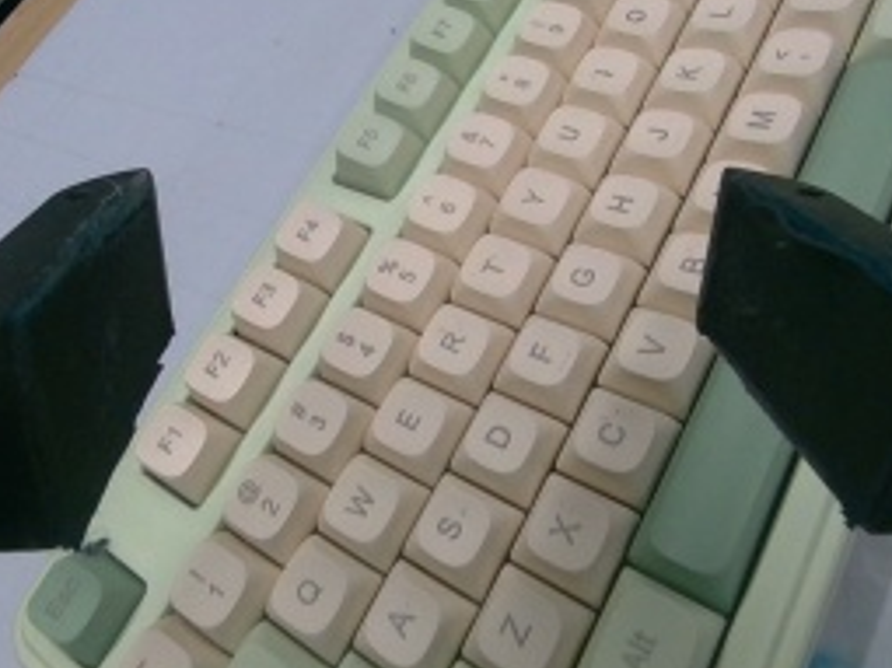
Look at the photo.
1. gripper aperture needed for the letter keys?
17 mm
